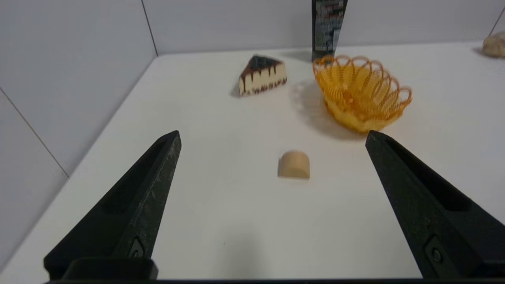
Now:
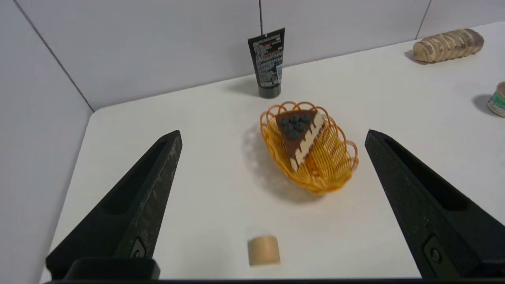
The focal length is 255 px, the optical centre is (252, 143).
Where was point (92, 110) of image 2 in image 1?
[156, 54]
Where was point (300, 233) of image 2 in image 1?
[336, 162]
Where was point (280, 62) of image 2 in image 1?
[338, 29]
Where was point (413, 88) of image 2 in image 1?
[479, 74]
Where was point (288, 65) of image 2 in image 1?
[344, 45]
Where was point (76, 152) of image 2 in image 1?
[136, 79]
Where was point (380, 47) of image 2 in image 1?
[444, 41]
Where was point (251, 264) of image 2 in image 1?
[279, 175]
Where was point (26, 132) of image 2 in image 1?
[106, 37]
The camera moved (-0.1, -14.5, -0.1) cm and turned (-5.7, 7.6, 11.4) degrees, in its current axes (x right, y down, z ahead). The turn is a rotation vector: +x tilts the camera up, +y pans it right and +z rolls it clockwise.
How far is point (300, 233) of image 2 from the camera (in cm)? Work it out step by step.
Match in image 1: (336, 162)
Lens distortion: small
With the camera's turn undone = (336, 162) rotated by (5.7, -7.6, -11.4) degrees = (300, 123)
Disparity in y = 123 − 233 = -110 px
Pixels from centre = 123 − 143 = -20 px
Depth = (focal length × move down − pixels from centre × move ahead) ÷ disparity = (255 × (-14.5) − (-20) × (-0.1)) ÷ (-110) = (-3697.5 − 2) ÷ (-110) = -3699.5 ÷ (-110) = 33.6 cm
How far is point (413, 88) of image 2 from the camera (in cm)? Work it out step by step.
Match in image 1: (479, 74)
Lens distortion: small
With the camera's turn undone = (479, 74) rotated by (5.7, -7.6, -11.4) degrees = (413, 16)
Disparity in y = 16 − 88 = -72 px
Pixels from centre = 16 − 143 = -127 px
Depth = (focal length × move down − pixels from centre × move ahead) ÷ disparity = (255 × (-14.5) − (-127) × (-0.1)) ÷ (-72) = (-3697.5 − 12.7) ÷ (-72) = -3710.2 ÷ (-72) = 51.5 cm
